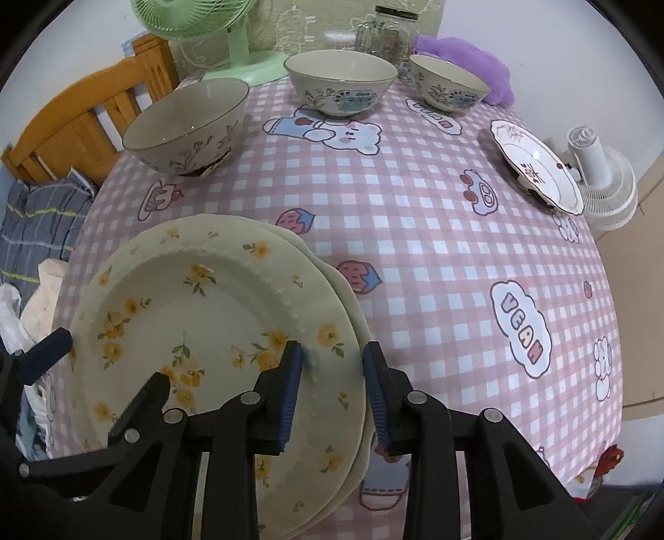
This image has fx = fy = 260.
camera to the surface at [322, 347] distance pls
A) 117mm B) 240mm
A) 117mm
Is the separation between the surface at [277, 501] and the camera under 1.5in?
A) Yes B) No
B) No
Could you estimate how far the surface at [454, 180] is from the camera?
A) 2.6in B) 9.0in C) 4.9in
B) 9.0in
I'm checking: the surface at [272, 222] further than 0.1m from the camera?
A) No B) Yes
B) Yes
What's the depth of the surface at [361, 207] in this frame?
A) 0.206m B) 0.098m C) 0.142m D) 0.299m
A) 0.206m
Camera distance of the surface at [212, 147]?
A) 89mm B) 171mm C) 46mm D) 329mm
B) 171mm
